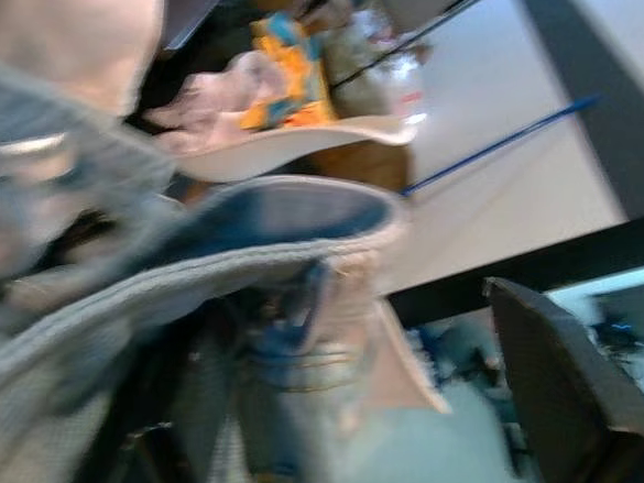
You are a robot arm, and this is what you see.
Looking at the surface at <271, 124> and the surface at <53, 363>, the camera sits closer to the surface at <53, 363>.
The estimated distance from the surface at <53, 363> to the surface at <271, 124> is 65 cm.
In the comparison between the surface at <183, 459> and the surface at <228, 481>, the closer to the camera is the surface at <183, 459>.
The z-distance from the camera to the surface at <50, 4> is 38 cm.
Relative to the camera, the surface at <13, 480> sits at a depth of 7 cm.
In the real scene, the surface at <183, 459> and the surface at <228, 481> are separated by 3 cm, point to point.
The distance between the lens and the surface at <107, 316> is 7 cm.
